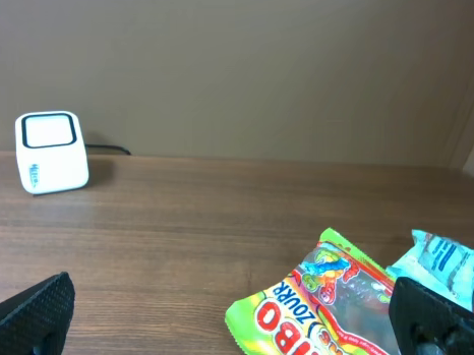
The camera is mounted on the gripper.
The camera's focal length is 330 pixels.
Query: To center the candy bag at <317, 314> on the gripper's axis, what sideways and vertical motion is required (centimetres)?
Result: 6.7 to the right, 14.0 down
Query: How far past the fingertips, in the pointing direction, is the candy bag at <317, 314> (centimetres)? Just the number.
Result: 11.8
